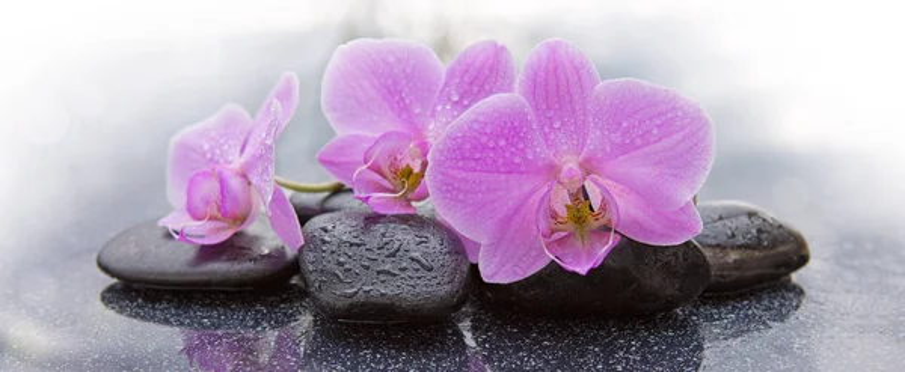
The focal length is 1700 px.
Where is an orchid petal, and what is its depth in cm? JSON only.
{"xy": [487, 167], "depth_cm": 52.7}
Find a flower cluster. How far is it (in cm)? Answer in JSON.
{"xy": [468, 152], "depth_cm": 52.4}
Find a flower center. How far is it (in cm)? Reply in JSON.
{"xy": [578, 204], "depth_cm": 53.0}
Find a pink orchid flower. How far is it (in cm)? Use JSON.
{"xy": [569, 166], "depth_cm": 52.7}
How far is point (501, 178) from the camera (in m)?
0.53
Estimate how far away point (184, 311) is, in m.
0.57
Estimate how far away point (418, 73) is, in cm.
57.4
